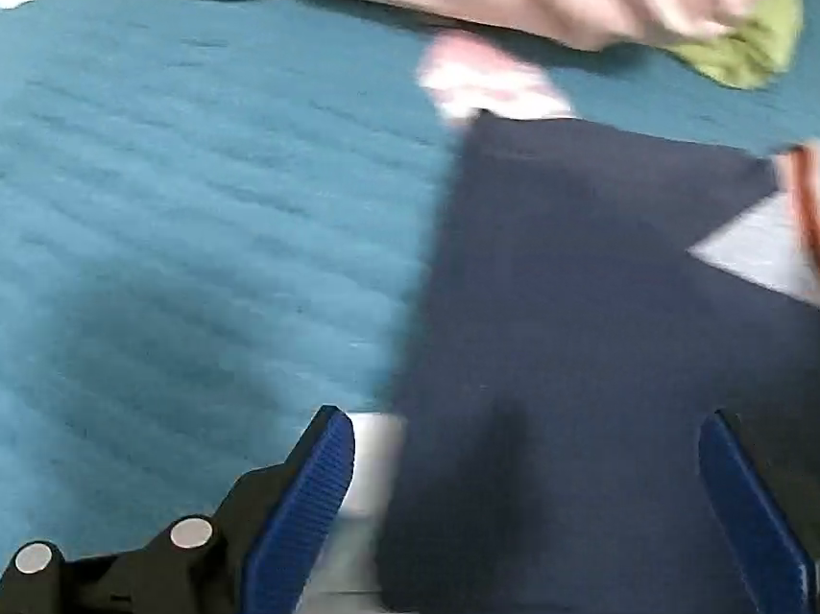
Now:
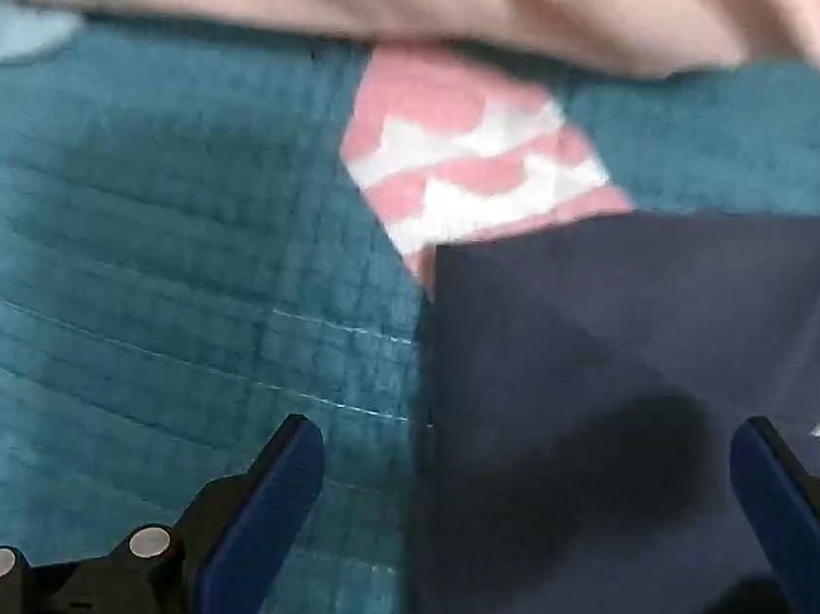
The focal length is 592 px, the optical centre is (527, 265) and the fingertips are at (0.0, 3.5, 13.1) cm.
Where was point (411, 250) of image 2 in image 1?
[454, 118]
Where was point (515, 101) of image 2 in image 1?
[524, 65]
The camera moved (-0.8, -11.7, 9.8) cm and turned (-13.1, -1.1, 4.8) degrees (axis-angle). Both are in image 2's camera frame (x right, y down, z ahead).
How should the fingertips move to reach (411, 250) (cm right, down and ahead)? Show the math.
Match in image 1: (454, 118)
Lens distortion: small
With the camera's turn undone = (454, 118) rotated by (13.1, 1.1, -4.8) degrees = (441, -29)
Disparity in y = -29 − 250 = -279 px
Pixels from centre = -29 − 265 = -294 px
Depth = (focal length × move down − pixels from centre × move ahead) ÷ disparity = (592 × (-11.7) − (-294) × 9.8) ÷ (-279) = (-6926.4 − (-2881.2)) ÷ (-279) = -4045.2 ÷ (-279) = 14.5 cm
Right of the camera = (x − centre x) × depth ÷ focal length = (411 − 527) × 14.5 ÷ 592 = -2.8 cm
Down from the camera = (y − centre y) × depth ÷ focal length = (250 − 265) × 14.5 ÷ 592 = -0.4 cm
From the fingertips = (right, down, depth) − fingertips = (-2.8, -0.4, 14.5) − (0.0, 3.5, 13.1) = (-2.8, -3.9, 1.4) cm
Between the fingers? no
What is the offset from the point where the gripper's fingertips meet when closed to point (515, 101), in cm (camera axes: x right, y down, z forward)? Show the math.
Match in image 1: (524, 65)
Lens distortion: small
With the camera's turn undone = (524, 65) rotated by (13.1, 1.1, -4.8) degrees = (511, -101)
Disparity in y = -101 − 101 = -202 px
Pixels from centre = -101 − 265 = -366 px
Depth = (focal length × move down − pixels from centre × move ahead) ÷ disparity = (592 × (-11.7) − (-366) × 9.8) ÷ (-202) = (-6926.4 − (-3586.8)) ÷ (-202) = -3339.6 ÷ (-202) = 16.5 cm
Right of the camera = (x − centre x) × depth ÷ focal length = (515 − 527) × 16.5 ÷ 592 = -0.3 cm
Down from the camera = (y − centre y) × depth ÷ focal length = (101 − 265) × 16.5 ÷ 592 = -4.6 cm
From the fingertips = (right, down, depth) − fingertips = (-0.3, -4.6, 16.5) − (0.0, 3.5, 13.1) = (-0.3, -8.1, 3.4) cm
Between the fingers? no
